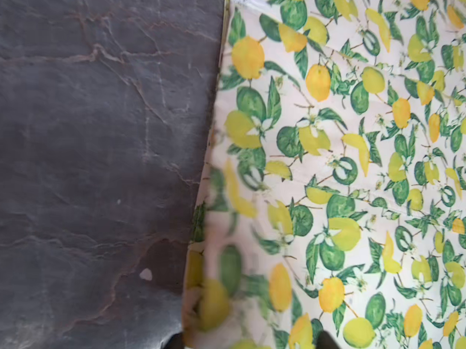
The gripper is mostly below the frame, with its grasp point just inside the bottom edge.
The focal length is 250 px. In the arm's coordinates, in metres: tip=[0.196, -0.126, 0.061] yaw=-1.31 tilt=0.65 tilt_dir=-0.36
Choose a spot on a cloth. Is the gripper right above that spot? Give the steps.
Cloth: pixel (354, 235)
Going straight down, the gripper lands at: (226, 323)
Gap right in the image ≈ 0.103 m
Gap up in the image ≈ 0.034 m
Image right, in the arm's axes = (cos(yaw), sin(yaw)) = (cos(-1.31), sin(-1.31)) = (0.258, -0.966)
Image up, in the arm's axes = (-sin(yaw), cos(yaw)) = (0.966, 0.258)
Move = gap right × image right + gap up × image up = 0.103 × (0.258, -0.966) + 0.034 × (0.966, 0.258) = (0.059, -0.091) m
Target = tip + move = (0.196, -0.126) + (0.059, -0.091) = (0.255, -0.217) m
Distance to move = √(0.059² + (-0.091)²) = 0.108 m
Lined up (within 0.02 m)? 0.108 ≥ 0.02, so no
